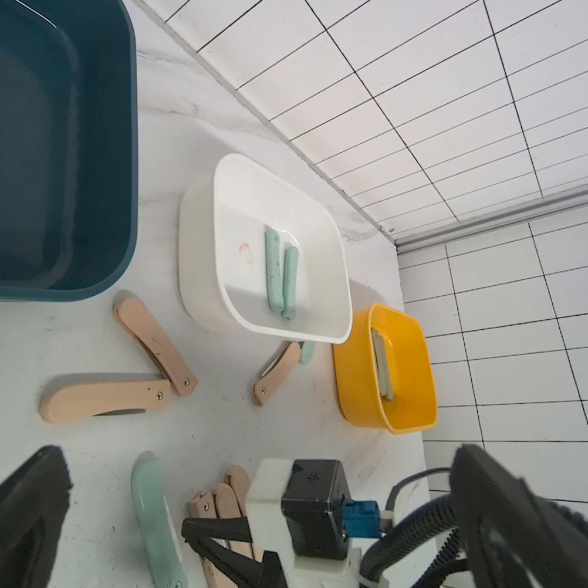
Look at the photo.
How far should I advance the hand so its fingertips are level with the white rectangular plastic storage box at 228,209 in inches? Answer: Approximately 14.3 inches
My fingers vs the white rectangular plastic storage box at 228,209: how far apart, left to right in inches? Answer: Left 1.0 inches
